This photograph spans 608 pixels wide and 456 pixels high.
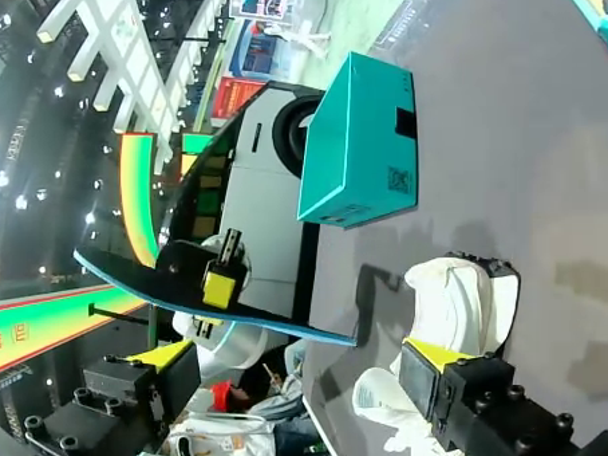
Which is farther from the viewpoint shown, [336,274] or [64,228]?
[64,228]

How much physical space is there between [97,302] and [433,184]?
7599 millimetres

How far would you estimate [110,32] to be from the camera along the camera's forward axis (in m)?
4.335

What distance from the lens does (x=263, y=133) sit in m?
2.800

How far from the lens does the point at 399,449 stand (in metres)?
0.243

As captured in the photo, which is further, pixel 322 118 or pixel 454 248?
pixel 322 118

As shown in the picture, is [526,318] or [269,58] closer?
[526,318]

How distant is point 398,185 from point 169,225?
8.365 ft

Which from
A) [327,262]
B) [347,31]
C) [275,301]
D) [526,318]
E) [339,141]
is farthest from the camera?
[347,31]

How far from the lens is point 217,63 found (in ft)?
21.706

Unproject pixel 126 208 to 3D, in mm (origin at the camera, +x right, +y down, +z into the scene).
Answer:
(-4185, -512, 5786)

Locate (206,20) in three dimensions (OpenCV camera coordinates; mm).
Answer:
(-2800, -6148, 6383)

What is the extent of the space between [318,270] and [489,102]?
2.690 ft

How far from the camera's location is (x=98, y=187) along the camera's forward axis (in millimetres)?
5520

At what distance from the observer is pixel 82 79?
4.271 metres

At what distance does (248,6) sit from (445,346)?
26.211 feet

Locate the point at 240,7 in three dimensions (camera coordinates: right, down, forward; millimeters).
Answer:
(-1612, -5782, 5636)

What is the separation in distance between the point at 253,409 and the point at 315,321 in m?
1.090

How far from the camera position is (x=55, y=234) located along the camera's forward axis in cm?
436.5

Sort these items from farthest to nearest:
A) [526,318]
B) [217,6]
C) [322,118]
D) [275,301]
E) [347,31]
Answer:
1. [217,6]
2. [347,31]
3. [275,301]
4. [322,118]
5. [526,318]

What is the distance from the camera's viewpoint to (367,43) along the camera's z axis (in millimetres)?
2676

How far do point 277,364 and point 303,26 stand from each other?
599.1 cm

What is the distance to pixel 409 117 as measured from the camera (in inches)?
19.11
